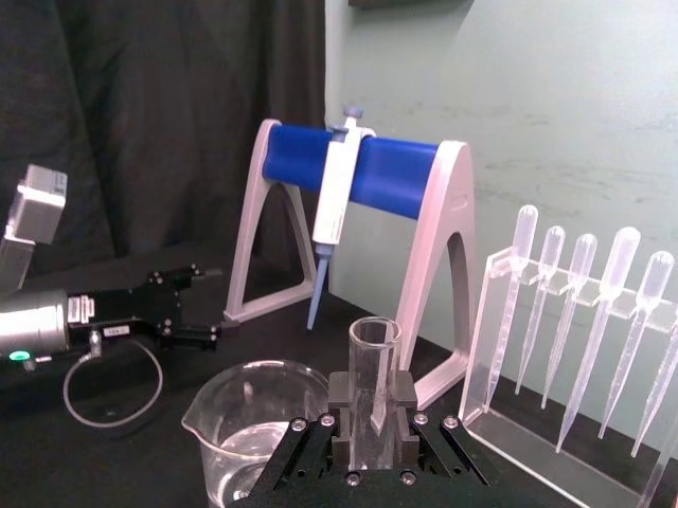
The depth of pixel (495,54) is 68.3 centimeters.
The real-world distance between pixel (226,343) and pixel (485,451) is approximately 33.2 centimeters.
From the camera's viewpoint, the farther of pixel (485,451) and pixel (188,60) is pixel (188,60).
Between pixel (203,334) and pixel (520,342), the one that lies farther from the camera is pixel (520,342).
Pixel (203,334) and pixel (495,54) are 63.0 centimeters apart.
